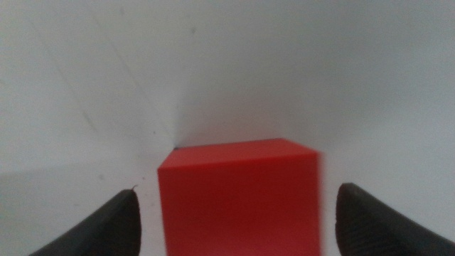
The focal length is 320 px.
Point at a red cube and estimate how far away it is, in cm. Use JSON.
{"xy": [238, 195], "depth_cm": 10.8}
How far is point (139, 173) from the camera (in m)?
0.150
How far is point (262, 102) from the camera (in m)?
0.149
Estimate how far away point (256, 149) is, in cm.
12.6
